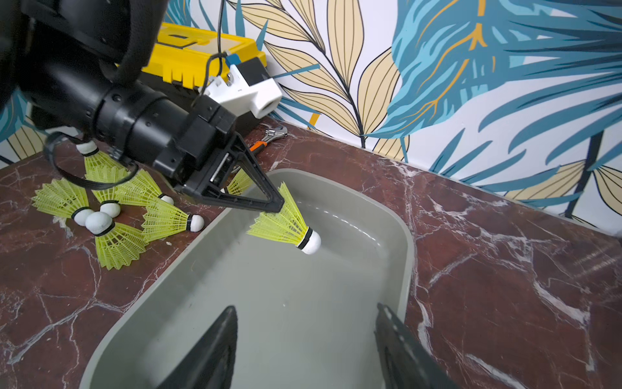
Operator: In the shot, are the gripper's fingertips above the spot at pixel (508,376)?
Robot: yes
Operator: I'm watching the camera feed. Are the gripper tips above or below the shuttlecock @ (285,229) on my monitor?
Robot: below
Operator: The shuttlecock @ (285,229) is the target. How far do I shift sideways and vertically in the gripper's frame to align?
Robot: left by 2.4 cm, then down by 5.4 cm
